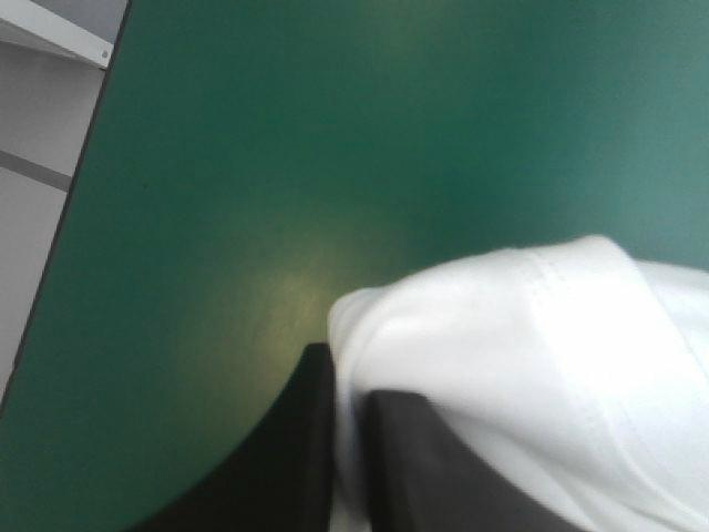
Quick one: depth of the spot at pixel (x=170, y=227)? It's about 21 cm away.
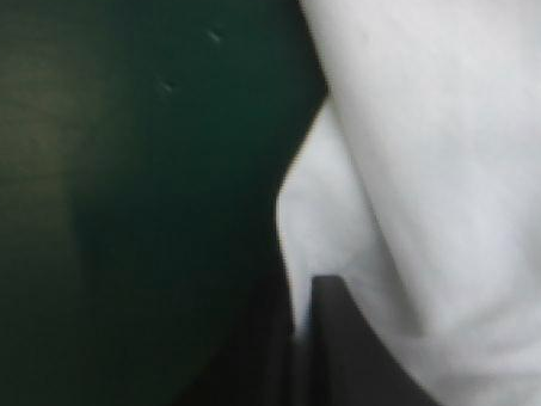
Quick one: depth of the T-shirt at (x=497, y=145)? It's about 12 cm away.
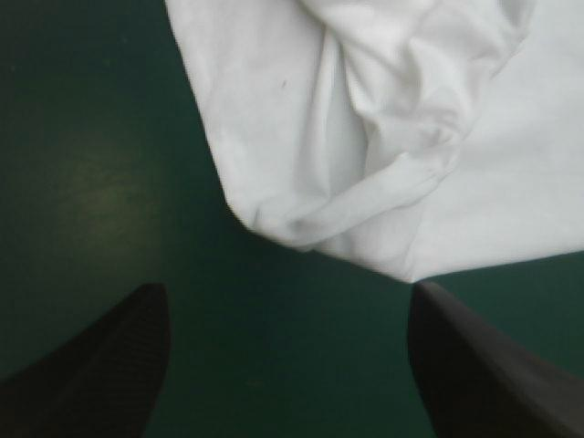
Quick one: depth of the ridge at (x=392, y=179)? It's about 21 cm away.
